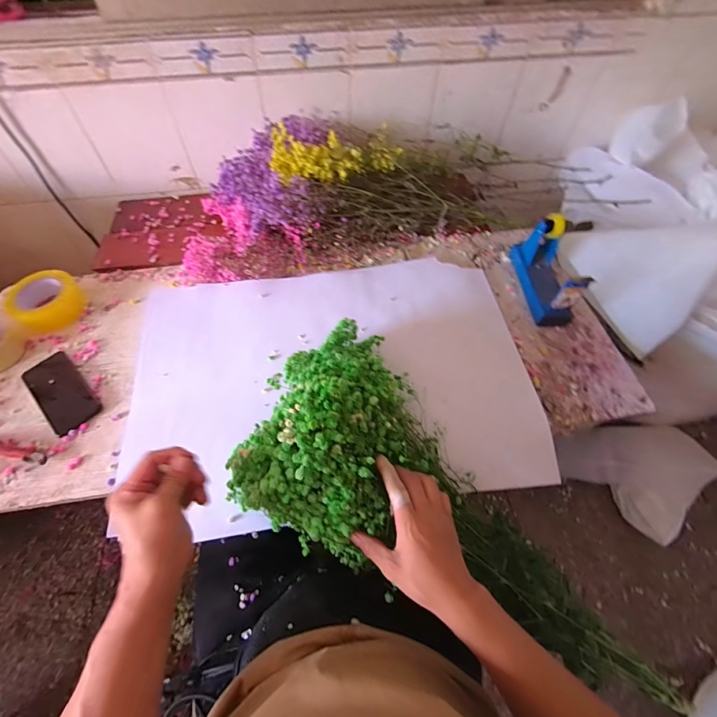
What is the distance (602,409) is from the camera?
0.619 metres

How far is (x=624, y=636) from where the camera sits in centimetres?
97.4

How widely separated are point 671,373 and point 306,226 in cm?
99.6

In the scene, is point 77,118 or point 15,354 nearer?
point 15,354

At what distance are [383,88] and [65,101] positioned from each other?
0.692 m

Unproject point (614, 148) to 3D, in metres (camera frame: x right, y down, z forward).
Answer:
(0.677, -0.558, 0.958)

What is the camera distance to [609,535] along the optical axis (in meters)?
1.093

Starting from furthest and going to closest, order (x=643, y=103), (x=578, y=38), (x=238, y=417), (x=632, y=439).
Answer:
(x=632, y=439), (x=643, y=103), (x=578, y=38), (x=238, y=417)

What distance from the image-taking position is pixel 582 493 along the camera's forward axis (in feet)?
3.758

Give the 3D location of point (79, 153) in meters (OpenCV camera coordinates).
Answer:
(-0.674, -0.495, 0.822)

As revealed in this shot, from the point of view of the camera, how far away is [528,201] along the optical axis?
36.96 inches

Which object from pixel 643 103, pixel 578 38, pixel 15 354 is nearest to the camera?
pixel 15 354

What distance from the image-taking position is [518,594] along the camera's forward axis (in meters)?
0.481

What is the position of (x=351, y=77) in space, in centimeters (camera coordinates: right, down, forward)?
(-1.7, -62.5, 77.5)

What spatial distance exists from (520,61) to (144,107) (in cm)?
85.8

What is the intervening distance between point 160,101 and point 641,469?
5.323 ft

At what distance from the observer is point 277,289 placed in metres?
0.708

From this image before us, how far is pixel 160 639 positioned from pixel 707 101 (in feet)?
4.941

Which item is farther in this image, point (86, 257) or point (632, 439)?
point (632, 439)

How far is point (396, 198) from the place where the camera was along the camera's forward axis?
777mm

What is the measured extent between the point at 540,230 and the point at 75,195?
3.709 feet

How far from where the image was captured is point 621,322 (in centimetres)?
75.2
